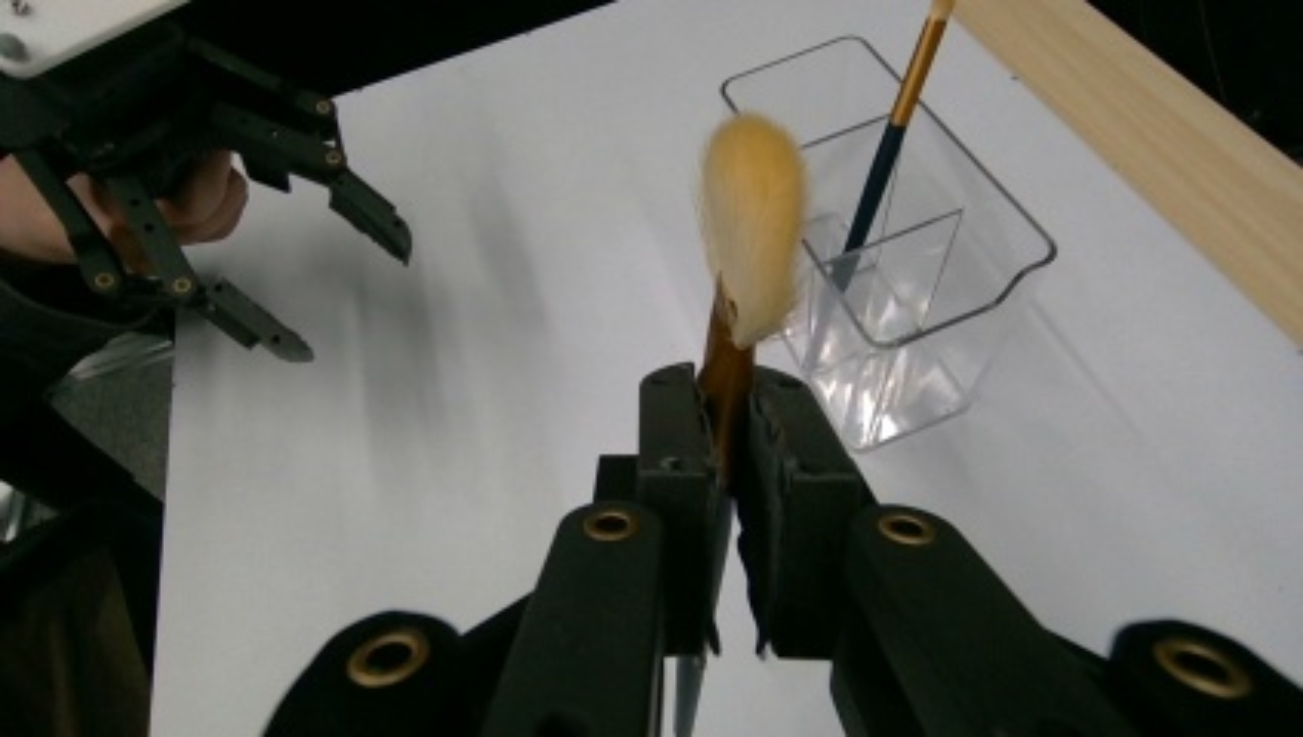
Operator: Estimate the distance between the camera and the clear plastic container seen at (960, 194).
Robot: 236 mm
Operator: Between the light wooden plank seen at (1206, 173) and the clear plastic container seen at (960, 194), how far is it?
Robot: 233 mm
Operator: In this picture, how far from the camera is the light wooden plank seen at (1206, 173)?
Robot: 360 mm
